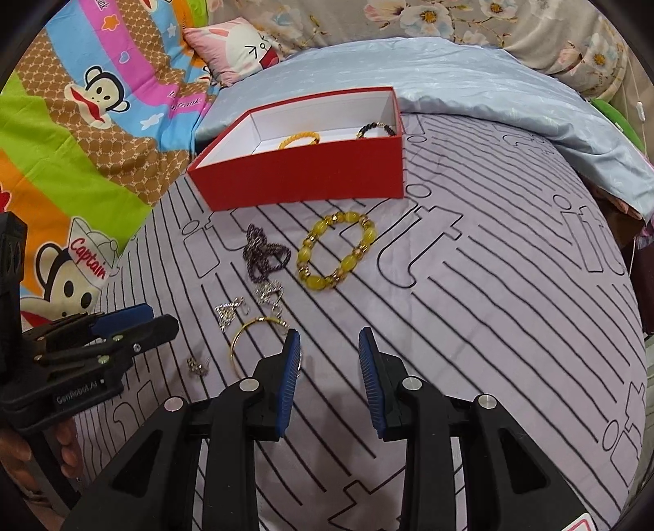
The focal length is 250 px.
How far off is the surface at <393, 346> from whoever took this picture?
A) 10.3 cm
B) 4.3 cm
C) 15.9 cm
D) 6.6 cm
C
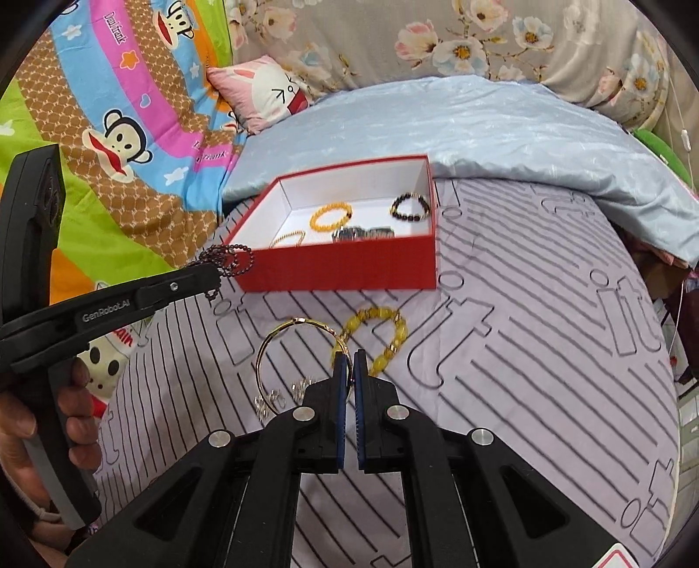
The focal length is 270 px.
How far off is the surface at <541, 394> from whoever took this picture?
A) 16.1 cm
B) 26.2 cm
A
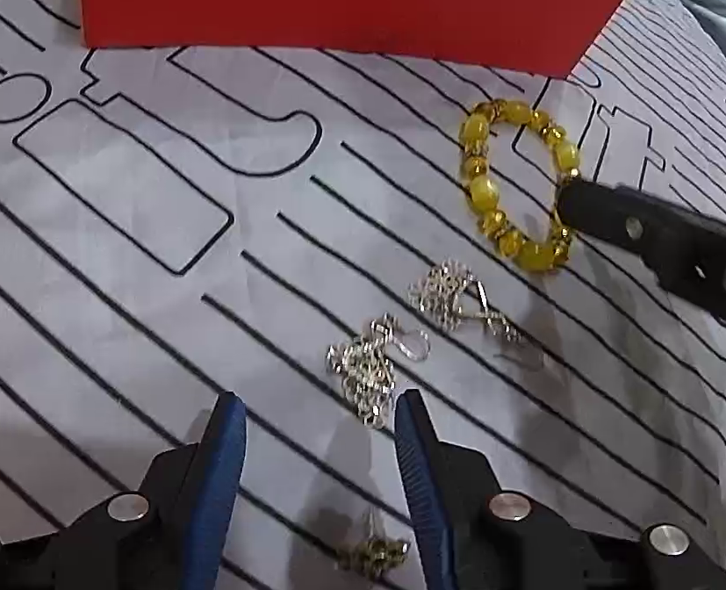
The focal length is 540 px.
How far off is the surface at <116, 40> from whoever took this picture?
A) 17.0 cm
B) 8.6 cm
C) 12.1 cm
A
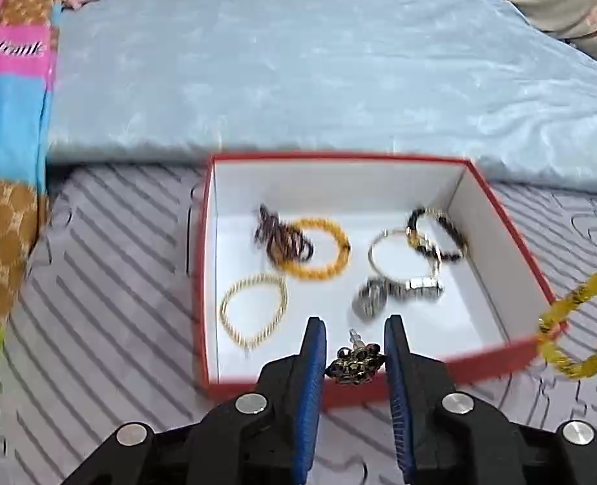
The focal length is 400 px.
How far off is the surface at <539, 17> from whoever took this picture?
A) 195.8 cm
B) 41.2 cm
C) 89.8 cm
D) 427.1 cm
C
